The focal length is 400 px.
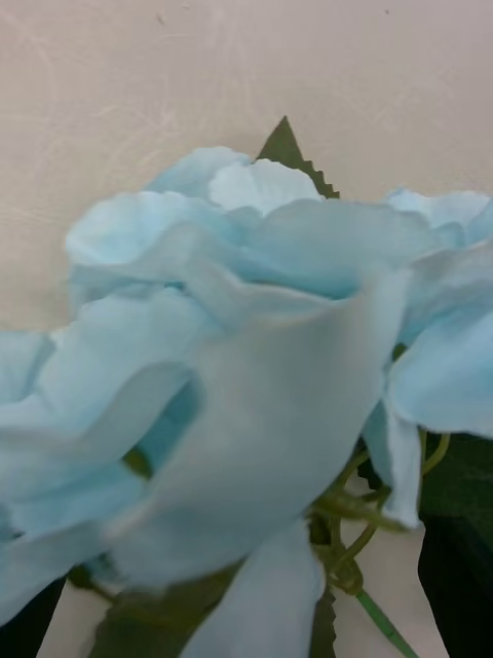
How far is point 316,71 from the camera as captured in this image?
0.127 metres

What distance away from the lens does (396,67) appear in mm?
135

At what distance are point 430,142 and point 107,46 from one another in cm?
11.0

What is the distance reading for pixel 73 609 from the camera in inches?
5.06

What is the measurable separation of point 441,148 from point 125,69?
0.109 metres

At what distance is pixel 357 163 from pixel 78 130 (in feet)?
0.288

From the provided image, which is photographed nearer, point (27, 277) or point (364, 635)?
point (27, 277)

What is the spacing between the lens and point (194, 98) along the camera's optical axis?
4.65 inches

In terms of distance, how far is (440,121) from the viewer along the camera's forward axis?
0.143m

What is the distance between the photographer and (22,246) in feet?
0.361

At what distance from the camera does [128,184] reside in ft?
0.380

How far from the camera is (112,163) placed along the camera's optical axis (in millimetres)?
114

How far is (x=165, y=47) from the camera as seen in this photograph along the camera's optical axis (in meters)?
0.114

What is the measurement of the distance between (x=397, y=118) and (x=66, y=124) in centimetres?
10.7

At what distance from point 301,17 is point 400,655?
0.244 metres

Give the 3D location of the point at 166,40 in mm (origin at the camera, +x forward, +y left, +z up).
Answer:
(114, 22, 83)

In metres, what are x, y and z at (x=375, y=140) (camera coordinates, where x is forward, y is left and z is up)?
(0.136, -0.045, 0.064)

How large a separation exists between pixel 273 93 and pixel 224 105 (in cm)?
1.7

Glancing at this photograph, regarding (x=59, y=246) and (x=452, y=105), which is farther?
(x=452, y=105)

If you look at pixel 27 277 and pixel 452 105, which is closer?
pixel 27 277

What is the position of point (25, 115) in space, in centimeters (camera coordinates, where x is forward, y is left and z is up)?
(10.6, 5.9, 5.7)
